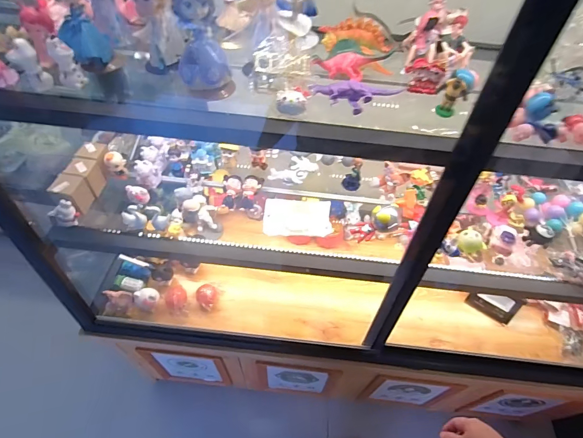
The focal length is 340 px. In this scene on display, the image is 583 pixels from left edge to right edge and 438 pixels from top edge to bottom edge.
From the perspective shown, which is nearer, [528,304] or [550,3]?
[550,3]

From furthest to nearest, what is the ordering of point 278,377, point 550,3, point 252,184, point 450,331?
point 278,377
point 450,331
point 252,184
point 550,3

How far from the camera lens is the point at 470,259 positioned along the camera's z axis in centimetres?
106.1

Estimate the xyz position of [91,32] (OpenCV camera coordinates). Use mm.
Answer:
(-306, -285, 513)

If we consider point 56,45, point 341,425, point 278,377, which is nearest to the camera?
point 56,45

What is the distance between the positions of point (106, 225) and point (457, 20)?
1021 millimetres

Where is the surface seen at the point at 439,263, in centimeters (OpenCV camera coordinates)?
(46.5, 13.8, 105.9)

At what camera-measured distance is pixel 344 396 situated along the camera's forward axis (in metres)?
1.203

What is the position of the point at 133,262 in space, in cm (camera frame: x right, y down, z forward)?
(-43.5, 11.8, 94.3)

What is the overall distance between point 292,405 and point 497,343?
2.705ft

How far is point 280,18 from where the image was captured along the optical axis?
20.03 inches

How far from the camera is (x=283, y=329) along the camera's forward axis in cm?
89.9

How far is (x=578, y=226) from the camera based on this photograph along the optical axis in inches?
29.92

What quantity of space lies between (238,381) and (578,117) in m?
1.194

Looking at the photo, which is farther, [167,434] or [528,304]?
[167,434]

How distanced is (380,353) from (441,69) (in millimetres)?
655

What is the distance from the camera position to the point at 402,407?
128.9 cm

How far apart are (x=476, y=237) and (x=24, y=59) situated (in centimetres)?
82.2

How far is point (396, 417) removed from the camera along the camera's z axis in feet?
4.221

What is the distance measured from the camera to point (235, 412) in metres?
1.426

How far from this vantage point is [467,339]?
0.971m

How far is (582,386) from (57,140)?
202.1cm
